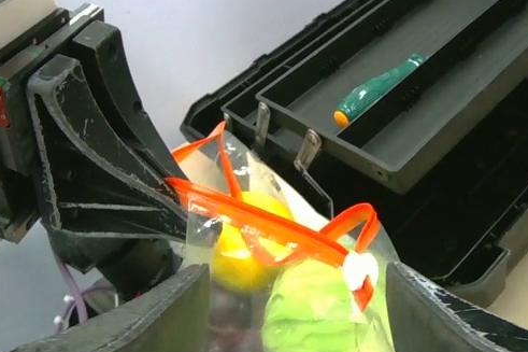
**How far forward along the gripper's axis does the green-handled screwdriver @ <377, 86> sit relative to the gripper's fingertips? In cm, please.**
19.3cm.

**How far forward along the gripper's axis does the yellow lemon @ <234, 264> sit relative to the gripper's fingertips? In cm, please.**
4.4cm.

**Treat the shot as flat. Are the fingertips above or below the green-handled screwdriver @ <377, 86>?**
Below.

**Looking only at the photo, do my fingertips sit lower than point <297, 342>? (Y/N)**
N.

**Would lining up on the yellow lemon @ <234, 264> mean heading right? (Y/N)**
N.

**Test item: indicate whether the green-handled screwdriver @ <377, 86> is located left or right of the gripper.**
Right.

